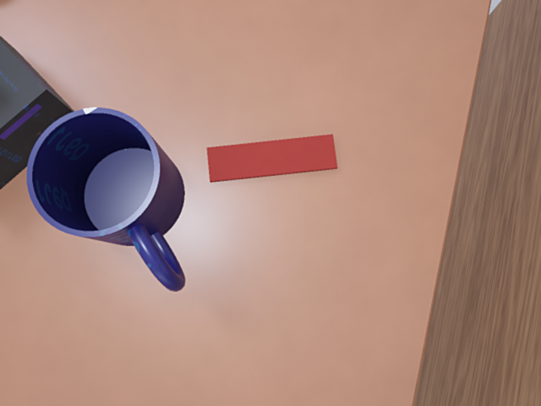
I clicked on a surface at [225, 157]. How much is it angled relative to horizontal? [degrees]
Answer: 0
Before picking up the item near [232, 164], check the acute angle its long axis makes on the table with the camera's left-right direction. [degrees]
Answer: 6
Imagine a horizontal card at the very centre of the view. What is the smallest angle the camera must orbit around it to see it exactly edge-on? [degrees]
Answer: 80
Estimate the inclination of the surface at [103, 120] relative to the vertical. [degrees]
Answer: 0
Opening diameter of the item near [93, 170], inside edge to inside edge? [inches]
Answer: 2.6
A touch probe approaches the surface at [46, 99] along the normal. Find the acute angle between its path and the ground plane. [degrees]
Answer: 0
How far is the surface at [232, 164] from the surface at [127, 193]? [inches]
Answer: 2.9
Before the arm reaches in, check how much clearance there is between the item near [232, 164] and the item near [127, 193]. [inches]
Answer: 0.7
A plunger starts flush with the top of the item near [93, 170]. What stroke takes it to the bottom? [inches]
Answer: 2.6
